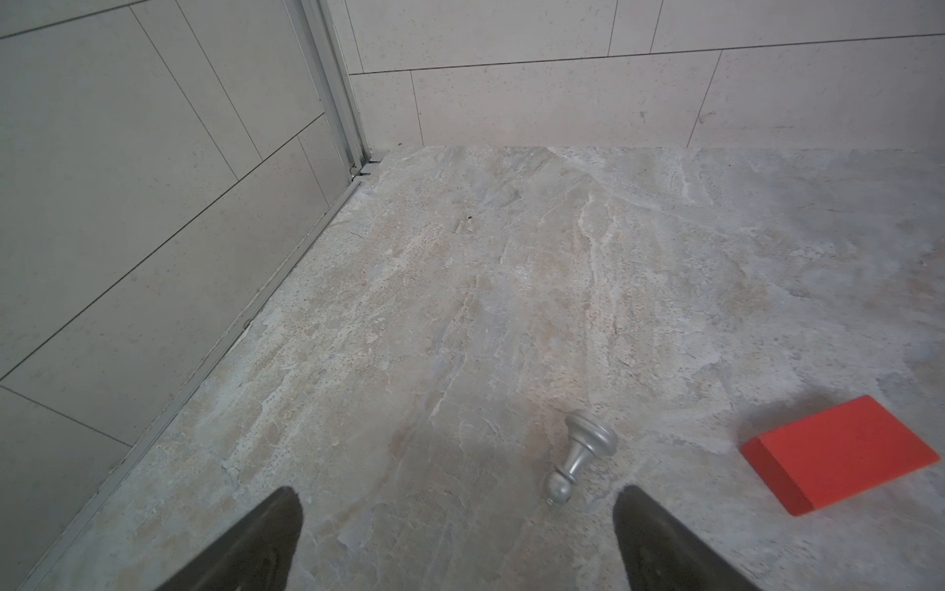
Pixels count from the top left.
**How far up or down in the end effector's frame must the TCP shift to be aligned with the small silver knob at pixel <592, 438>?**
2.6 centimetres down

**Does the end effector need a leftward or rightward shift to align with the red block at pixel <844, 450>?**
Right

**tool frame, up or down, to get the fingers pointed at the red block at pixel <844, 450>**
Down

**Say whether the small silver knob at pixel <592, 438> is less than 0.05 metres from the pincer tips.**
No

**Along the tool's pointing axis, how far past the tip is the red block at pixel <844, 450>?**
About 3.5 centimetres

